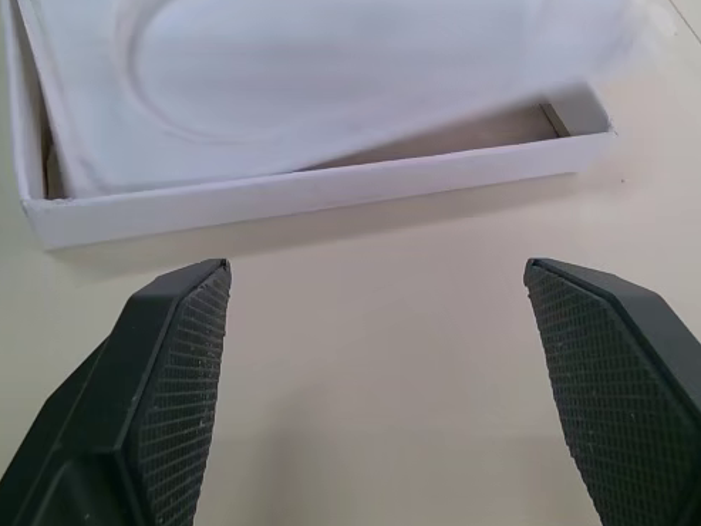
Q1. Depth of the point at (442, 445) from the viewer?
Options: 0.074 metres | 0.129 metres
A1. 0.129 metres

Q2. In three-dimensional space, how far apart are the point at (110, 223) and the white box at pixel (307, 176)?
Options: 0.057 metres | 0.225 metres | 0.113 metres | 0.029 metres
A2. 0.057 metres

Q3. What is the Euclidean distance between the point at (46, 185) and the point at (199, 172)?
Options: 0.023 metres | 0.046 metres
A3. 0.046 metres

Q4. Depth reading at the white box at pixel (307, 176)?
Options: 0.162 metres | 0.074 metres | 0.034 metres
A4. 0.162 metres

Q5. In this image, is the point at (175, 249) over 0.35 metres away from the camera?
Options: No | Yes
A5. No

